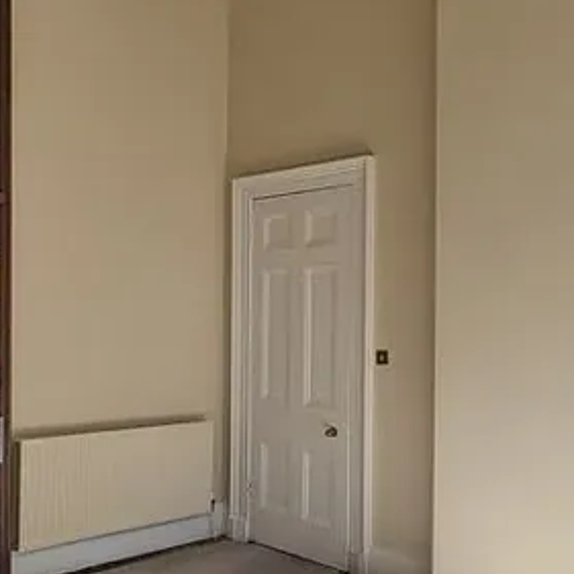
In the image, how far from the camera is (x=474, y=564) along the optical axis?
3.55 meters

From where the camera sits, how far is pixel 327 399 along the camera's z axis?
4414 millimetres

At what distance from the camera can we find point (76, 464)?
405 cm

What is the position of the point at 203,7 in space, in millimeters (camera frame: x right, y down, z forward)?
(-516, -1674, 4961)

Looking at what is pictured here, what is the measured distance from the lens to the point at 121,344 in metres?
4.45

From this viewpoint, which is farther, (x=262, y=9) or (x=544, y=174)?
(x=262, y=9)

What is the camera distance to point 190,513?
4.65 meters

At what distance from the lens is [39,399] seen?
4.06 meters

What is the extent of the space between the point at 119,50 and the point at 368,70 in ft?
4.46

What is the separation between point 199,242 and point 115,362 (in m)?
0.91

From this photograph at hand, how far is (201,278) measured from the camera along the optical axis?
4.87m

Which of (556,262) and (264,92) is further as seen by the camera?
(264,92)

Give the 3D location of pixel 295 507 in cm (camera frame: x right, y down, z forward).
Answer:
(4, 123, 456)

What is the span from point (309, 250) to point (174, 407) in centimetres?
120

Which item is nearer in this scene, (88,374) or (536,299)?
(536,299)

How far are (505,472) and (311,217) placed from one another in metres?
1.76

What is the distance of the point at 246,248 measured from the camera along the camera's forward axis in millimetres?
4864

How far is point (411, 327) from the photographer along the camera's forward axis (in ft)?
13.3

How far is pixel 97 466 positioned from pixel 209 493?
2.78 ft

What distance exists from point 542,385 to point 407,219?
1111 mm

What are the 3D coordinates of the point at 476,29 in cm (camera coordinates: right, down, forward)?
(80, -110, 364)
